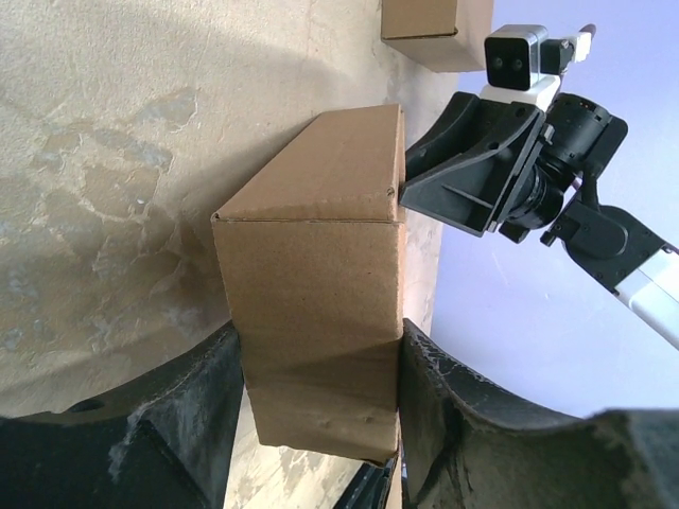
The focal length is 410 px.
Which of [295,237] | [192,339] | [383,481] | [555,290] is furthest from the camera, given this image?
[555,290]

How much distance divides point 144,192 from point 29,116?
0.145 ft

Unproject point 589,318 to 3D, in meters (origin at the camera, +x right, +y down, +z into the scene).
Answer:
(0.381, 0.094, 0.638)

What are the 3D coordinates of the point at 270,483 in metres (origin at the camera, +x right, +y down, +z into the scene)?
(-0.050, 0.151, 0.275)

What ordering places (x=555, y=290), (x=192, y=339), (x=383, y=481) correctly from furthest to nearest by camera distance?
(x=555, y=290)
(x=383, y=481)
(x=192, y=339)

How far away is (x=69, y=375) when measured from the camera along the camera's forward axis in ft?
0.455

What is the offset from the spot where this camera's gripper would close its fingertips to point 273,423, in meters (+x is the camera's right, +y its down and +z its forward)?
(-0.018, 0.036, 0.003)

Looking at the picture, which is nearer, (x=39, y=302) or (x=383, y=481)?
(x=39, y=302)

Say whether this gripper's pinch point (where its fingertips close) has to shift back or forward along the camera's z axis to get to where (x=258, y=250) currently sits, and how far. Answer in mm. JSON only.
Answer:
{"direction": "back", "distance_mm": 28}

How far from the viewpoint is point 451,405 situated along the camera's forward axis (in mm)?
75

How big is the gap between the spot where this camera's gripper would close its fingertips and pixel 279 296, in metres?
0.029

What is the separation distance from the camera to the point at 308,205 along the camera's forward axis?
4.53 inches

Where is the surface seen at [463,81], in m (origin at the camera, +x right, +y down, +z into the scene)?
(0.190, -0.284, 0.659)

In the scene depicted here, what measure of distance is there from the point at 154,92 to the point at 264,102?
0.229 feet

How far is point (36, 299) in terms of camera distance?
0.413 ft

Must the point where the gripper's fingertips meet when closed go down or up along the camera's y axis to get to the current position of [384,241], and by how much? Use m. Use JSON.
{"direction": "up", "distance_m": 0.029}

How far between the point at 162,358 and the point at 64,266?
60 millimetres

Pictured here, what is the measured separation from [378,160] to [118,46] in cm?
9.6

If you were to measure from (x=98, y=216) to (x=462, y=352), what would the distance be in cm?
68.1

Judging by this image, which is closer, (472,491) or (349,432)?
(472,491)

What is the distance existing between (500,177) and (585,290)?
437 millimetres

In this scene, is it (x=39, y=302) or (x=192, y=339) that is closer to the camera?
(x=39, y=302)

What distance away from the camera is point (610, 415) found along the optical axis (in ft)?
0.120

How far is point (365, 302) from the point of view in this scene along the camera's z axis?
122 millimetres

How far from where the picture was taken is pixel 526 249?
2.166 ft

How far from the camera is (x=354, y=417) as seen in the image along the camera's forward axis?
0.142m

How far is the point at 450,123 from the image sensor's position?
32.7 cm
